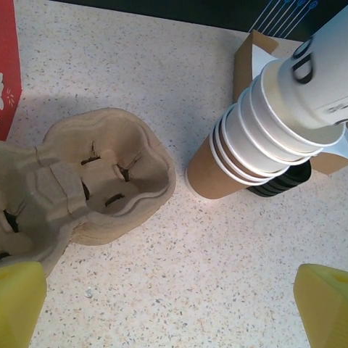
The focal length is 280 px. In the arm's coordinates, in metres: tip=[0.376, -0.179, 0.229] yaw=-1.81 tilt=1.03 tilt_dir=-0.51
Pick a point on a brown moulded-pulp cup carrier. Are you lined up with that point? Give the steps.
Brown moulded-pulp cup carrier: pixel (114, 225)
Where the gripper would land if lowered vertically: (79, 308)
Offset right in the image ≈ 0.005 m
Offset up in the image ≈ 0.054 m
Image right, in the arm's axes = (cos(yaw), sin(yaw)) = (cos(-1.81), sin(-1.81)) = (-0.237, -0.972)
Image up, in the arm's axes = (-sin(yaw), cos(yaw)) = (0.972, -0.237)
Move = offset right · image right + offset up · image up = 0.005 · (-0.237, -0.972) + 0.054 · (0.972, -0.237) = (0.051, -0.018) m
New position = tip + move = (0.376, -0.179) + (0.051, -0.018) = (0.427, -0.197) m
Distance to move = √(0.051² + (-0.018)²) = 0.054 m
Lined up (within 0.02 m)? 0.054 ≥ 0.02, so no
